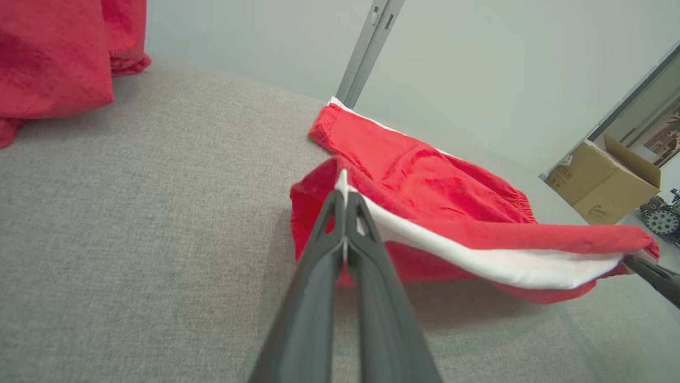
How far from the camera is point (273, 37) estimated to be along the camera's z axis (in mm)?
552

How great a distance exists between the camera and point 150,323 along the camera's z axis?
129 millimetres

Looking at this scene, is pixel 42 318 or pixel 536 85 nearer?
pixel 42 318

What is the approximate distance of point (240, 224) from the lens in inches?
7.26

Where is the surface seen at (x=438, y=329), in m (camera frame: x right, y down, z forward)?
(0.069, 0.097, 0.191)

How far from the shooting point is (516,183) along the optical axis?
0.466 meters

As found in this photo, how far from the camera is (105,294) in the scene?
0.419 ft

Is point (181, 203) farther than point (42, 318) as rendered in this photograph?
Yes

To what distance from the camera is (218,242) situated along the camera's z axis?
0.169m

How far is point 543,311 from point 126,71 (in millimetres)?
455

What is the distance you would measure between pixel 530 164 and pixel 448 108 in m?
0.471

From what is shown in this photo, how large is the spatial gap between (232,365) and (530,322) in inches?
9.51

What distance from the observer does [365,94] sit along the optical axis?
726 mm

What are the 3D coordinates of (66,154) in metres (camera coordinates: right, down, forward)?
(-0.178, -0.024, 0.165)

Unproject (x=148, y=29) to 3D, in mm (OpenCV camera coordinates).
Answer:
(-344, -292, 461)

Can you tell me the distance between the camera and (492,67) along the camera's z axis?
0.736 metres

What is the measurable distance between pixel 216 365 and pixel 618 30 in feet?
3.773

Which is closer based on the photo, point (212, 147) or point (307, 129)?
point (212, 147)

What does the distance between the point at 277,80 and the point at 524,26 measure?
2.098 ft

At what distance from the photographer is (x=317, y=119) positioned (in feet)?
1.037

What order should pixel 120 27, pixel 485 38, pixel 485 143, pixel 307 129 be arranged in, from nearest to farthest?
pixel 120 27 → pixel 307 129 → pixel 485 38 → pixel 485 143

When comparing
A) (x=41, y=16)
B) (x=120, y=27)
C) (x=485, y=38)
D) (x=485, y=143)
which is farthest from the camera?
(x=485, y=143)

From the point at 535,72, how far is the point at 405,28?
0.433 metres
